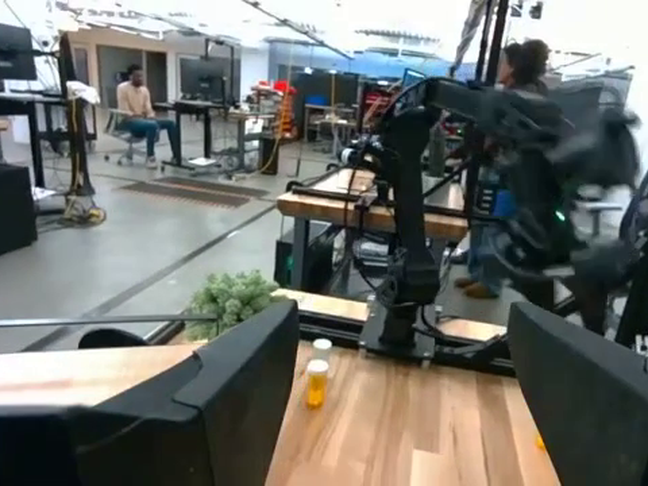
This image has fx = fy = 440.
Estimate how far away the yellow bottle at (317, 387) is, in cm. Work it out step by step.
True span: about 7.0 cm
Endpoints: (317, 359), (317, 408)
Apparent span = 408 - 359 = 49 px
Distance from the camera = focal length * true span / apparent span = 440 * 7.0 / 49 = 62.9 cm
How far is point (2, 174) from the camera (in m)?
2.733
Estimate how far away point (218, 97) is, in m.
5.045
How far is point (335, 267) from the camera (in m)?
2.688
